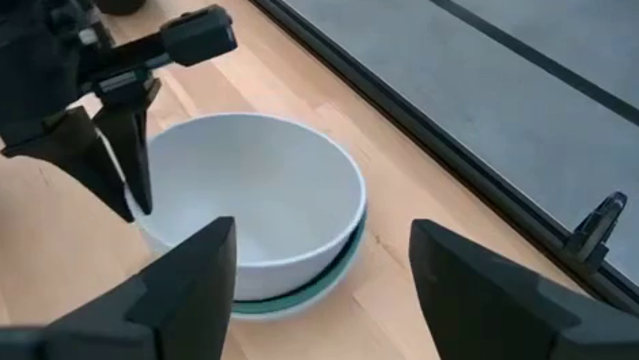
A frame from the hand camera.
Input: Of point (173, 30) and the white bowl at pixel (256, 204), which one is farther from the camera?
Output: The white bowl at pixel (256, 204).
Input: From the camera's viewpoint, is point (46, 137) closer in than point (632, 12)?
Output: yes
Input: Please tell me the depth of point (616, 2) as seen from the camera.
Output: The camera is 209.5cm from point (616, 2).
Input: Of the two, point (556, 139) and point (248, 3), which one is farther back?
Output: The farther one is point (556, 139).
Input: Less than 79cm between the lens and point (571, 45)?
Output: no
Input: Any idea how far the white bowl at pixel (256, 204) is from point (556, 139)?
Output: Close to 157.3cm.
